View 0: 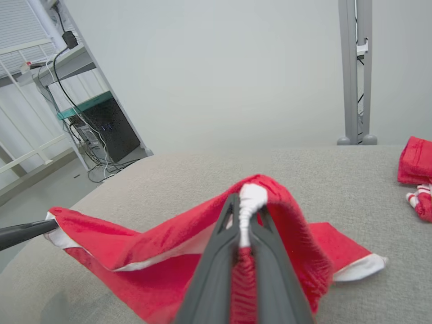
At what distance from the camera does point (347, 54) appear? The z-distance from the camera to point (347, 54) is 51.1 cm.
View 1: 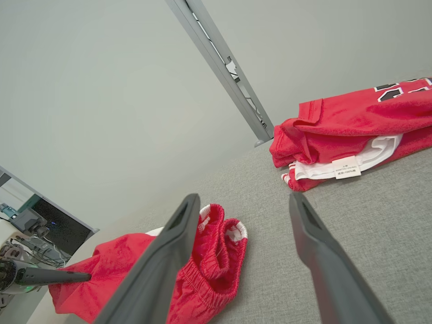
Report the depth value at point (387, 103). From the viewpoint of this photo, point (387, 103) is 20.3 cm away.
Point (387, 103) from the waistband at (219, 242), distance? A string stretched from point (387, 103) to the waistband at (219, 242) would measure 22.3 cm.
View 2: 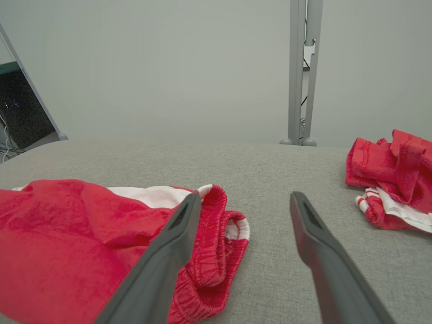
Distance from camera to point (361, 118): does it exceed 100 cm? No
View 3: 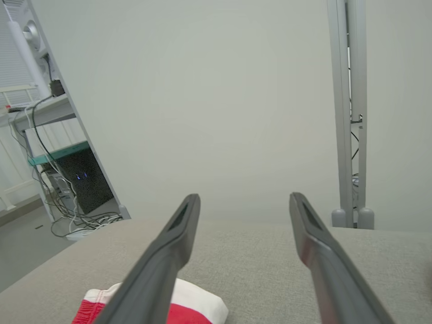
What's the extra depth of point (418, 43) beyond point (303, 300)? How much farther point (418, 43) is than point (303, 300) from the camera: 13.5 cm.
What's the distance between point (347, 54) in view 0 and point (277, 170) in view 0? A string stretched from point (347, 54) in view 0 to point (277, 170) in view 0 would measure 37.9 cm.
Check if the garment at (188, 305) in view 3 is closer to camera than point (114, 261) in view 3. Yes
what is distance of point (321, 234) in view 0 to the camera Measured from the camera, point (321, 234) in view 0 is 21.6 cm away.
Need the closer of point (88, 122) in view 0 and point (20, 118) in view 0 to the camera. When point (88, 122) in view 0 and point (20, 118) in view 0 are compared by distance to the camera, the closer is point (88, 122) in view 0.
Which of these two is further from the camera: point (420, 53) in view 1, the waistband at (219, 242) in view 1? Depth comparison of point (420, 53) in view 1 and the waistband at (219, 242) in view 1: the farther is point (420, 53) in view 1.
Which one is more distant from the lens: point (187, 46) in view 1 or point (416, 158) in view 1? Depth comparison of point (187, 46) in view 1 and point (416, 158) in view 1: the farther is point (187, 46) in view 1.
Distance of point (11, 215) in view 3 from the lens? Point (11, 215) in view 3 sits 170.2 cm from the camera.
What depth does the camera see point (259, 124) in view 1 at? Point (259, 124) in view 1 sits 68.1 cm from the camera.
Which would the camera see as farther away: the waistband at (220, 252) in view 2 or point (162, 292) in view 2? From the camera's viewpoint, the farther of the waistband at (220, 252) in view 2 and point (162, 292) in view 2 is the waistband at (220, 252) in view 2.
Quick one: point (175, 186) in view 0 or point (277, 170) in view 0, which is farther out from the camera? Between point (175, 186) in view 0 and point (277, 170) in view 0, the one that lies farther from the camera is point (175, 186) in view 0.
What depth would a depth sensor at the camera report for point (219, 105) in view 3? The camera is separated from point (219, 105) in view 3 by 63.2 cm.
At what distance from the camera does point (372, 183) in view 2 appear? Seen from the camera, point (372, 183) in view 2 lies at a depth of 22.7 cm.
